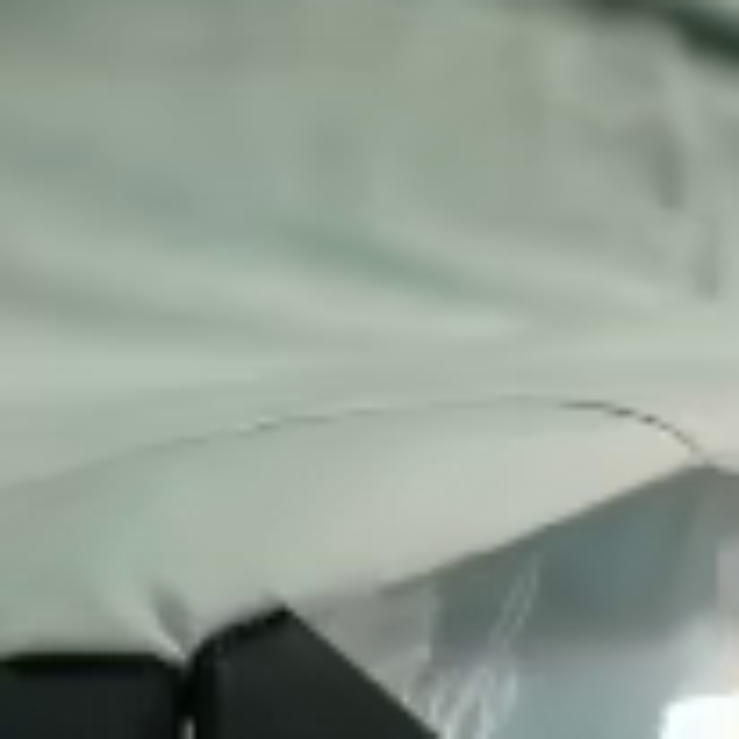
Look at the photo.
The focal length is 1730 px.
Camera-to-point at (721, 491) range (mm)? -> 436
What's the depth of the point at (721, 613) in this frame (mm)? -> 454
Work out how far the point at (548, 620) is from the camera's viewpoint. (in mm) -> 398
Report the point-to-point distance between the point at (548, 620) and the point at (721, 613). (in mm) -> 75
